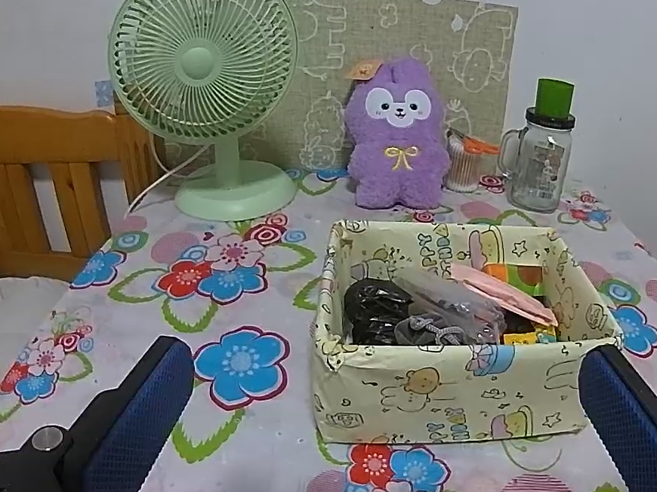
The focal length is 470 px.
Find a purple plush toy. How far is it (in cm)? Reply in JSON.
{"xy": [396, 138], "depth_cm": 61.5}
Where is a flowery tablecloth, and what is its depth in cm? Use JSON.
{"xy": [244, 300], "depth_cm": 43.2}
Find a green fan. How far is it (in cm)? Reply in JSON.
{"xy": [206, 74], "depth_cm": 44.9}
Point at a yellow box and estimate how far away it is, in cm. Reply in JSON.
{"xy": [455, 323], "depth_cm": 30.7}
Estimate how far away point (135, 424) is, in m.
0.077
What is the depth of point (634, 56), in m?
0.700
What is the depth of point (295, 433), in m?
0.300
